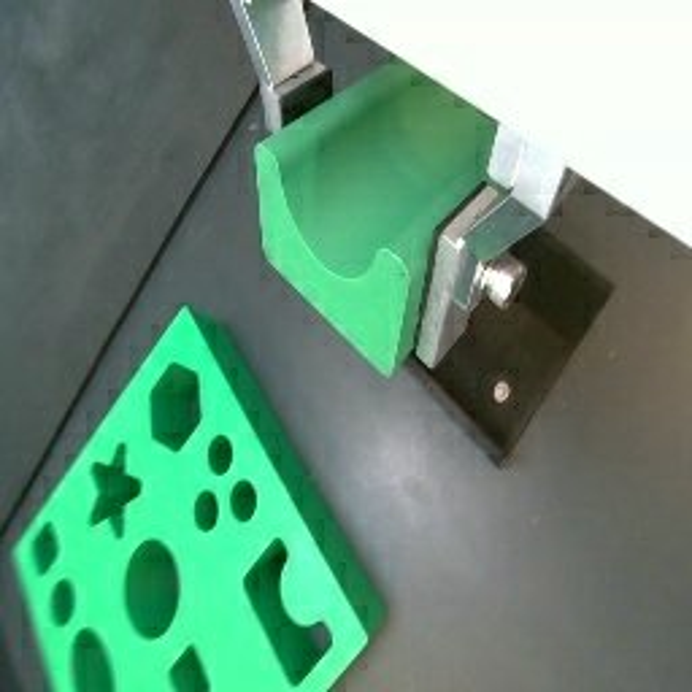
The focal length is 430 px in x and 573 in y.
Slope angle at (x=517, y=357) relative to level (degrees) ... 1
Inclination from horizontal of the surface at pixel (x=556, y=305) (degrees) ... 52
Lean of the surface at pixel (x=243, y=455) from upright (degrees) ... 89
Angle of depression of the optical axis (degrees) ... 68
